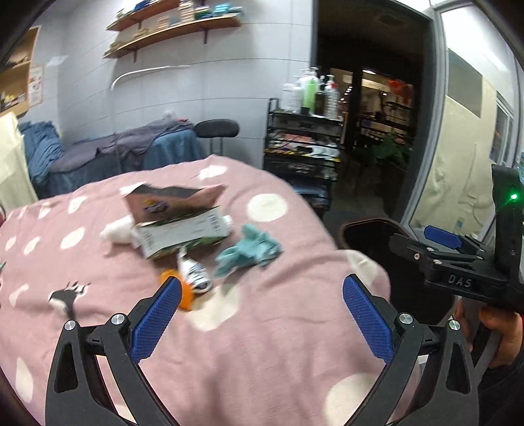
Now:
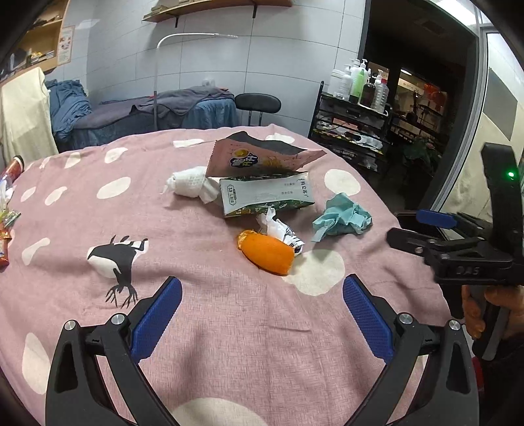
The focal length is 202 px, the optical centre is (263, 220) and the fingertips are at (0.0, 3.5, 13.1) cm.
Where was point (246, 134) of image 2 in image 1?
[146, 186]
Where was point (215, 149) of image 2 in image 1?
[127, 202]
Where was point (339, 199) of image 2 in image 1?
[245, 231]
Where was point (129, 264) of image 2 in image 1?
[72, 305]
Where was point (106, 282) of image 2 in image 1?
[62, 318]
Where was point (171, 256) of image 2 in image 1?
[99, 298]
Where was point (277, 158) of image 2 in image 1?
[181, 201]
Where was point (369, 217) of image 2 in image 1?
[276, 245]
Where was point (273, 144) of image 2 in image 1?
[170, 190]
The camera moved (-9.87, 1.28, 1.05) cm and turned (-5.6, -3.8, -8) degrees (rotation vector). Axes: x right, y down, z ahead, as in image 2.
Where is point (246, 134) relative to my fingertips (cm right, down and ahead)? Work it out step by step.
Match in image 1: (146, 186)
Lens distortion: too large to triangulate
Depth ≈ 20.6 cm
Right of the camera ≈ -1.9 cm
Down from the camera ≈ -9.4 cm
From the fingertips = (right, down, depth) − fingertips = (-1.9, -9.4, 20.6) − (0.0, 3.5, 13.1) = (-1.9, -12.9, 7.5) cm
Between the fingers? no
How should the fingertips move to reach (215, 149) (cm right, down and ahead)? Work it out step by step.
Match in image 1: (127, 202)
Lens distortion: too large to triangulate
Depth ≈ 21.1 cm
Right of the camera ≈ -5.4 cm
Down from the camera ≈ -7.9 cm
From the fingertips = (right, down, depth) − fingertips = (-5.4, -7.9, 21.1) − (0.0, 3.5, 13.1) = (-5.4, -11.4, 8.0) cm
Between the fingers? no
